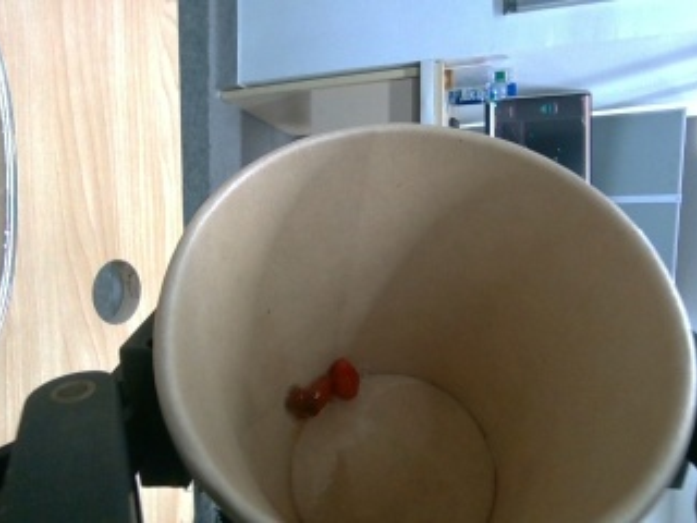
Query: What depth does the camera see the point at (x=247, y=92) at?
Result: ~1588 millimetres
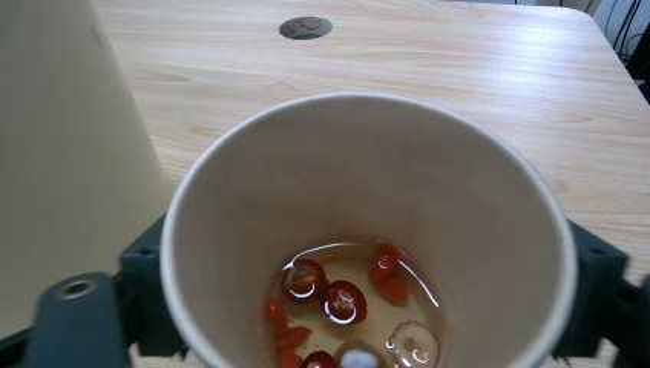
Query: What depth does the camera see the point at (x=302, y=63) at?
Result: ~264 millimetres
